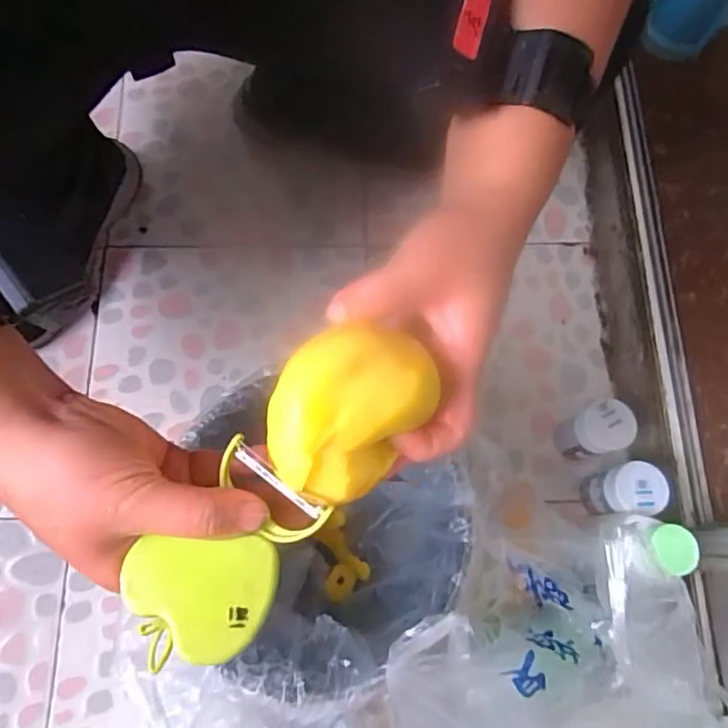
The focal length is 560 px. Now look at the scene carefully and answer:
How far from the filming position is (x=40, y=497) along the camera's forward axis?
0.724ft

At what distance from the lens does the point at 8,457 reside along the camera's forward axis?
8.62 inches

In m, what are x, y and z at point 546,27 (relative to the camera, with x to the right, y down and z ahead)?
(0.090, -0.166, 0.277)

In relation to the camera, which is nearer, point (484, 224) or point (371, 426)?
point (371, 426)

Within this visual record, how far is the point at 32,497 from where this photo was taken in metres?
0.222

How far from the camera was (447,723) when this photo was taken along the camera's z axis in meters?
0.391

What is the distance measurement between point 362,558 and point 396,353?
35.2cm

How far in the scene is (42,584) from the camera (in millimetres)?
569

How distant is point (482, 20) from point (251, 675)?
1.260ft

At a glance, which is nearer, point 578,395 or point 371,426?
point 371,426

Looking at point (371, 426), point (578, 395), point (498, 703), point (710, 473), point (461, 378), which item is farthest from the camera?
point (578, 395)

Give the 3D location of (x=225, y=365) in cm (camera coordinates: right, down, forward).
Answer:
(-15.7, 0.1, 63.5)

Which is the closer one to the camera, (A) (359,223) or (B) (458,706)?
(B) (458,706)

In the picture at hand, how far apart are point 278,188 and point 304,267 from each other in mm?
116

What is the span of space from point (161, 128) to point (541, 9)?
1.870ft

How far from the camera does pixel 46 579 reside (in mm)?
570

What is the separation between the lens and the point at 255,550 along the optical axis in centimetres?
24.0

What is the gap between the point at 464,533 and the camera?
1.261ft

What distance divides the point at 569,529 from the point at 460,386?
1.040 ft

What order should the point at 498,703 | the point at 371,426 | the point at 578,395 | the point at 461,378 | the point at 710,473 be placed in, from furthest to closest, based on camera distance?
the point at 578,395
the point at 710,473
the point at 498,703
the point at 461,378
the point at 371,426

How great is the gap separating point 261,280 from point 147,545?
0.467 meters

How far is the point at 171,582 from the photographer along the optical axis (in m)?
0.233

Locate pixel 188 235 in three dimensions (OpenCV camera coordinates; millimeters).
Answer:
(-214, -157, 687)
